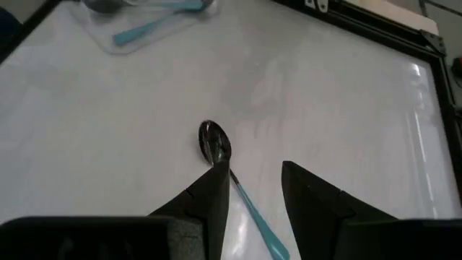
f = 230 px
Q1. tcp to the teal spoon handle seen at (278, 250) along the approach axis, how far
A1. Around 124 millimetres to go.

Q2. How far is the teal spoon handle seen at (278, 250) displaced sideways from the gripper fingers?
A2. Best guess: 46 millimetres right.

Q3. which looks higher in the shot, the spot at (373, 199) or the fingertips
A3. The fingertips are higher in the shot.

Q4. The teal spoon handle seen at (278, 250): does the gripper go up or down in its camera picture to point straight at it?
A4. Should be down.

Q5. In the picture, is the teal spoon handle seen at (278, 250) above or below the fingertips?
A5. The teal spoon handle seen at (278, 250) appears below the fingertips in the picture.

